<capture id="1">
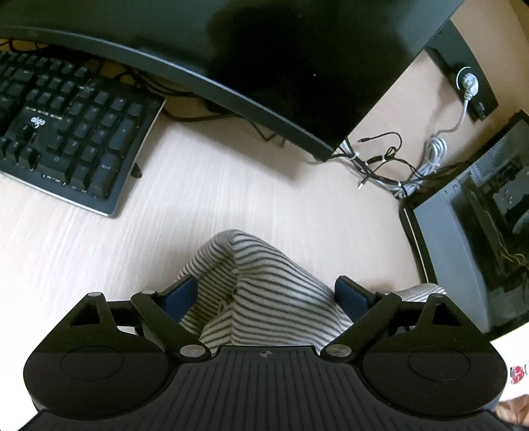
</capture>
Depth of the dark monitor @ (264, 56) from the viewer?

approx. 16.7 centimeters

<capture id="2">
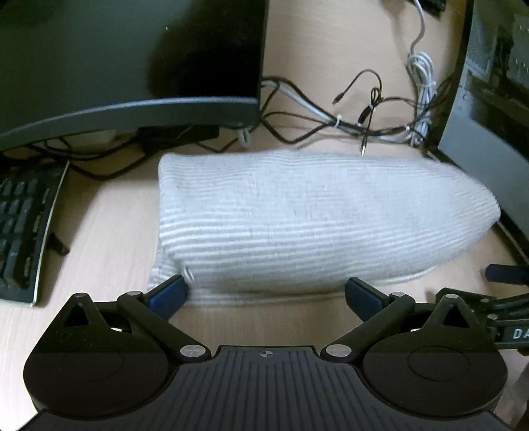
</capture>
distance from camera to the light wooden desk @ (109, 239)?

approx. 17.6 centimeters

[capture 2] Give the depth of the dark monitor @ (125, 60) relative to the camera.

approx. 11.6 centimeters

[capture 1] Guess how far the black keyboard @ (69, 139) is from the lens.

approx. 14.9 centimeters

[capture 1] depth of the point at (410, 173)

approx. 49.6 centimeters

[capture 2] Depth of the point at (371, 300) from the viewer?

approx. 10.3 centimeters

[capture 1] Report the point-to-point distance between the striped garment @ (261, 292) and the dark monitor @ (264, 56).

approx. 16.8 centimeters

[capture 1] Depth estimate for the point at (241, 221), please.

approx. 25.6 centimeters

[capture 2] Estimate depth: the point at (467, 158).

approx. 28.5 centimeters

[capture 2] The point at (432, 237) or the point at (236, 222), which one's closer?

the point at (236, 222)

